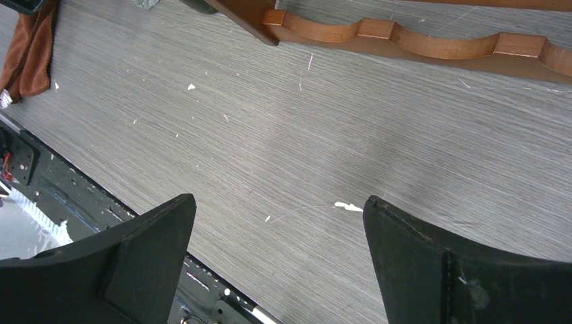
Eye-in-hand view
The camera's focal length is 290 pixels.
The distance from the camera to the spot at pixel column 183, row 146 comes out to 14.4 in.
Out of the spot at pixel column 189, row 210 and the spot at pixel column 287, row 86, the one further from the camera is the spot at pixel column 287, row 86.
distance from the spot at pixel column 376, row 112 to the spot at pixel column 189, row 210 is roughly 7.7 in
